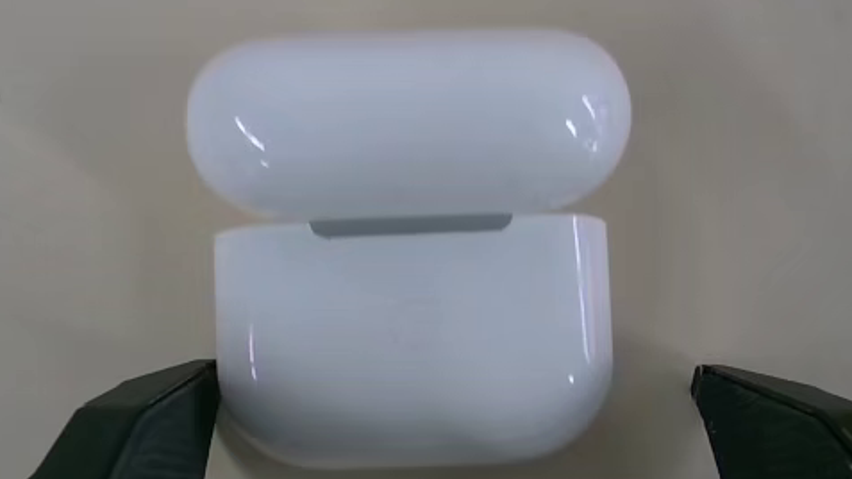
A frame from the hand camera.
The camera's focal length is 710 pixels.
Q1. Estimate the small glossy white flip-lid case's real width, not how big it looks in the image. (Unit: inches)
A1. 2.0

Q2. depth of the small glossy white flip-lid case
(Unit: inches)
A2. 3.5

